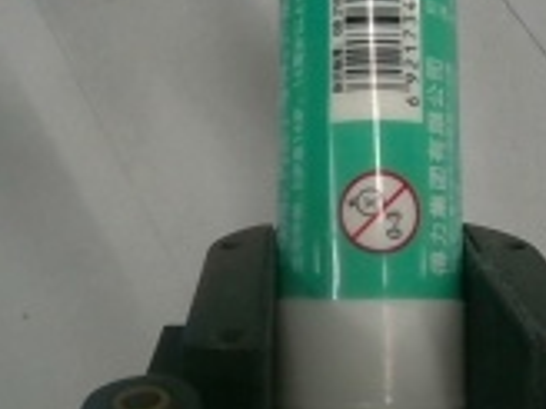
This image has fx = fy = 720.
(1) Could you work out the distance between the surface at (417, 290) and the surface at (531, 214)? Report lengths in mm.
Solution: About 76 mm.
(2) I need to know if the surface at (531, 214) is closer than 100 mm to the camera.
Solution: Nope
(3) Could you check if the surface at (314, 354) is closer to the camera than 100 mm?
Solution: Yep
